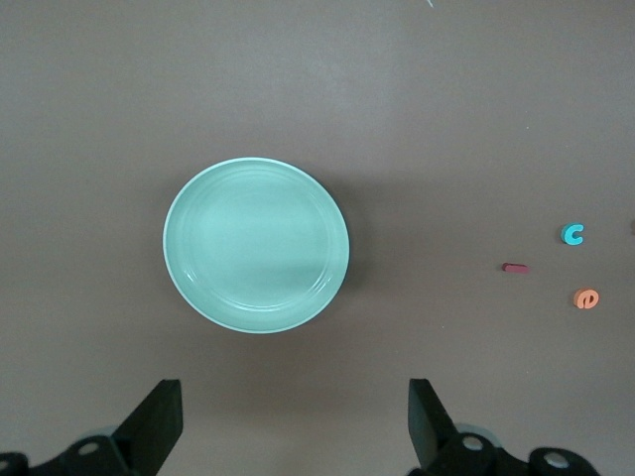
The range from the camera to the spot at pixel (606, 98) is 0.40m.
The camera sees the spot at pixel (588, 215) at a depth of 0.43m.
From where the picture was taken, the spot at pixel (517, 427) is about 0.52m away.
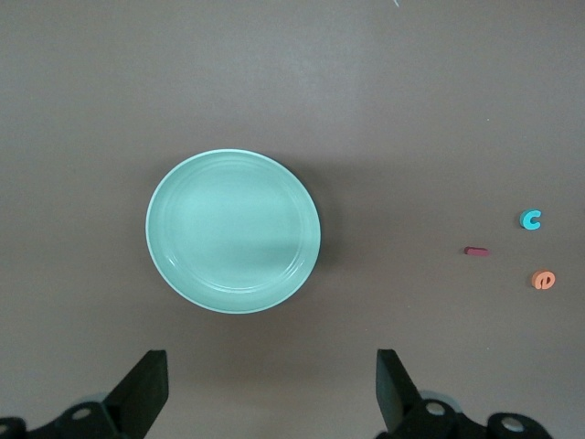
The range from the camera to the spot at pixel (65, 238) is 0.43m.
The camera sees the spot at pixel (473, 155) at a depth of 0.41m.
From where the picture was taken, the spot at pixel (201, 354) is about 0.48m away.
